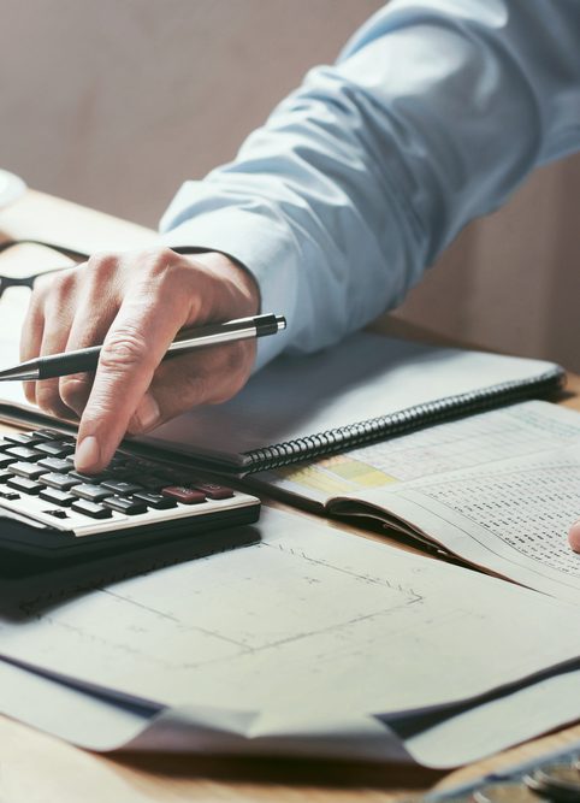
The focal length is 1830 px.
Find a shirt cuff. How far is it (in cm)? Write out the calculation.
Position in the image: (253, 257)
Opposite edges: (208, 212), (294, 319)
Apparent size = √((294 - 208)² + (319 - 212)²) = 137 px
Actual size ≈ 7.9 cm
Depth = focal length · actual size / apparent size = 1830 · 7.9 / 137 = 105.5 cm
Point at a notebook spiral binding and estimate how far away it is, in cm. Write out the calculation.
Position in the image: (403, 421)
Opposite edges: (247, 465), (564, 376)
Apparent size = √((564 - 247)² + (465 - 376)²) = 329 px
Actual size ≈ 17.3 cm
Depth = focal length · actual size / apparent size = 1830 · 17.3 / 329 = 96.2 cm
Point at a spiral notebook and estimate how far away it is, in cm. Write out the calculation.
Position in the image: (349, 401)
Opposite edges: (140, 441), (555, 365)
Apparent size = √((555 - 140)² + (441 - 365)²) = 422 px
Actual size ≈ 23.3 cm
Depth = focal length · actual size / apparent size = 1830 · 23.3 / 422 = 101.0 cm
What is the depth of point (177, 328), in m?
0.91
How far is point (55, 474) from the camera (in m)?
0.81
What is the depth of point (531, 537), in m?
0.84
